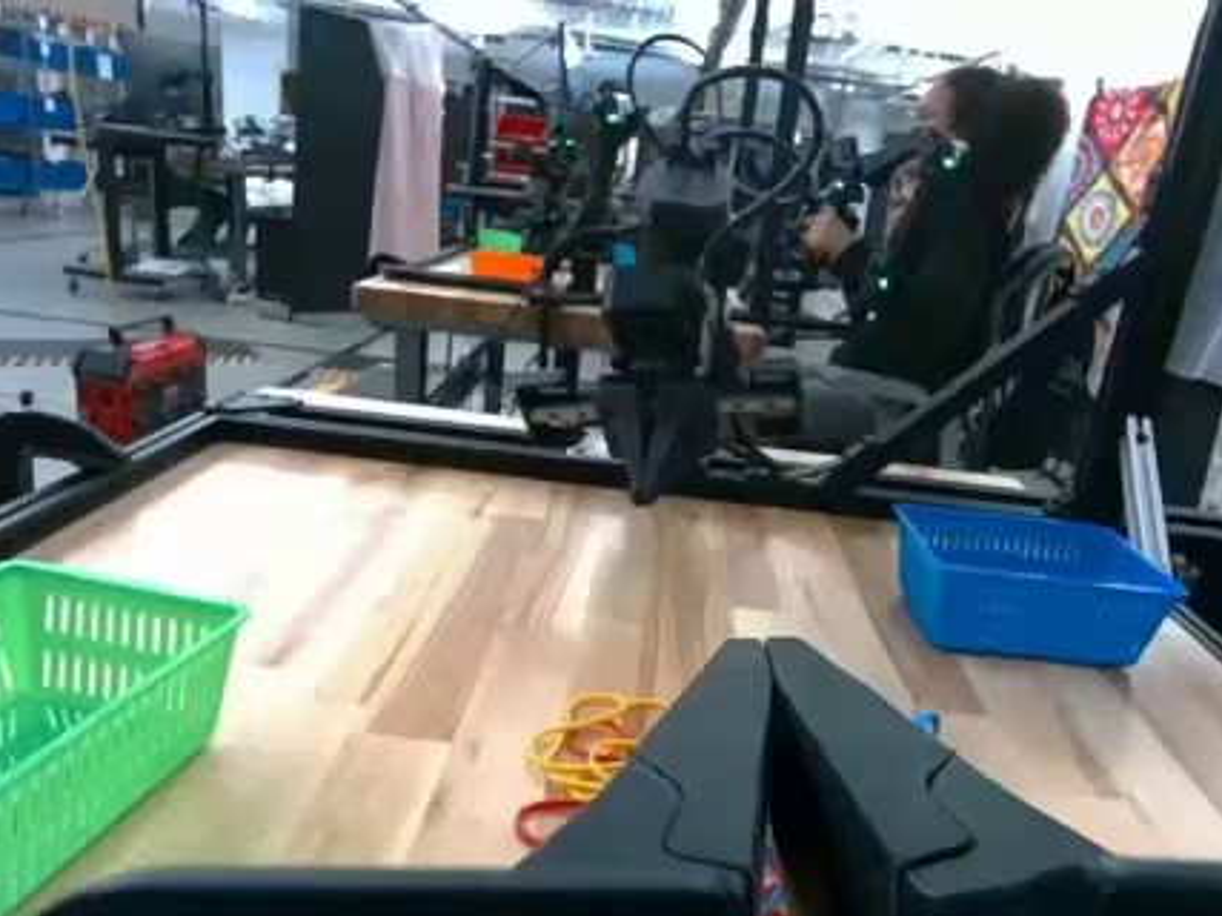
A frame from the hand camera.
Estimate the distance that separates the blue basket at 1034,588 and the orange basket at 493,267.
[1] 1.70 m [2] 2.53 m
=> 1
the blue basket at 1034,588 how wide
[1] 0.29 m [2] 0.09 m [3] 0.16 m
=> 3
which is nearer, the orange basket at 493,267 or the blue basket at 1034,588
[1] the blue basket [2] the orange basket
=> 1
